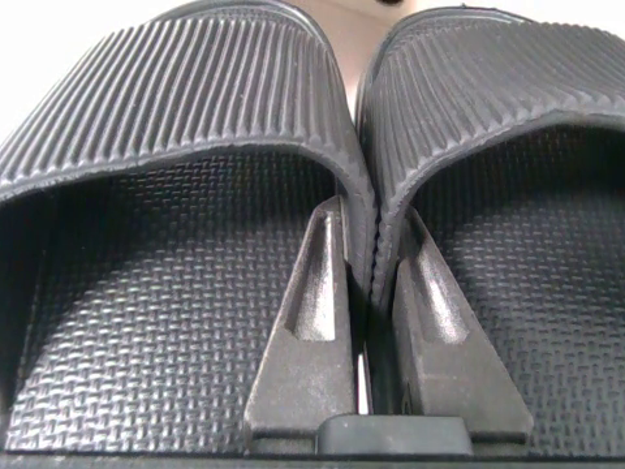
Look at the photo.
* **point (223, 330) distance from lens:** 123 mm
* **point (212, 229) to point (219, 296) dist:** 22 mm
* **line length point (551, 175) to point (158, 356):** 166 mm
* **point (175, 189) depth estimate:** 162 mm
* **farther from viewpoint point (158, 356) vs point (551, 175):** point (551, 175)
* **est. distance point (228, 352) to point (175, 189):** 72 mm
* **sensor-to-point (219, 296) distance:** 128 mm
